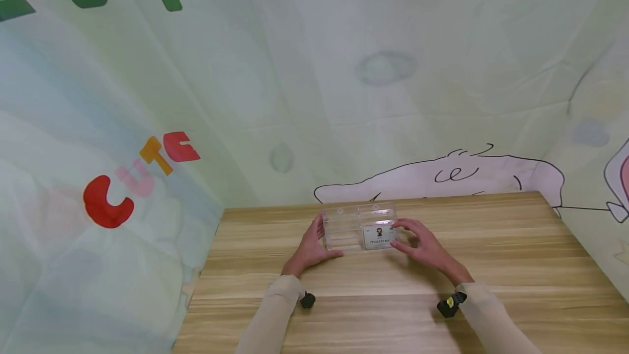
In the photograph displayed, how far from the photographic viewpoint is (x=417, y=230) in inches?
22.22

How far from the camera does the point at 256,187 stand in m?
0.711

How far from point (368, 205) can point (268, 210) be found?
32.3 cm

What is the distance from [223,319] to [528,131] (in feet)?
2.863

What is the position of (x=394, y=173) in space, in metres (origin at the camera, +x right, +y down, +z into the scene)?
(0.197, -0.012, 0.669)

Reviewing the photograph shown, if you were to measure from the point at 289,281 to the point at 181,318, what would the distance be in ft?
0.960

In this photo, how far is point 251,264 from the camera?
2.152 ft

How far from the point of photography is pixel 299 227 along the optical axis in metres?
0.713

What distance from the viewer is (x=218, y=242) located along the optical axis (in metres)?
0.706

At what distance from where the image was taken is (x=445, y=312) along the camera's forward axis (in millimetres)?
487

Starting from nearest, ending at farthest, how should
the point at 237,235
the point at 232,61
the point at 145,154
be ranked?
the point at 232,61
the point at 145,154
the point at 237,235

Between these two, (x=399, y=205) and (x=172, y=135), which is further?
(x=399, y=205)

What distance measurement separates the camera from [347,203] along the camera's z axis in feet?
2.550

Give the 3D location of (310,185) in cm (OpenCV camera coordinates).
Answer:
(-4.0, 2.6, 70.5)

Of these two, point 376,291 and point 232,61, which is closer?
point 232,61

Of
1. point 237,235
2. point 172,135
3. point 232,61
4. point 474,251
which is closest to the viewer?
point 232,61

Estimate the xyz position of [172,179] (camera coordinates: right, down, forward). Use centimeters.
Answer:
(-36.6, 0.6, 58.0)

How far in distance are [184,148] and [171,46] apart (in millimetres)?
261

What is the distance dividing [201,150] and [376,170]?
45.4cm

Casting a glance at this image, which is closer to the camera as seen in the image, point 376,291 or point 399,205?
point 376,291

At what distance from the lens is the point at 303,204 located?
0.777 m

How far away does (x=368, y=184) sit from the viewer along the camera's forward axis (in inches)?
27.82

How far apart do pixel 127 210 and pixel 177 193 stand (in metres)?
0.141
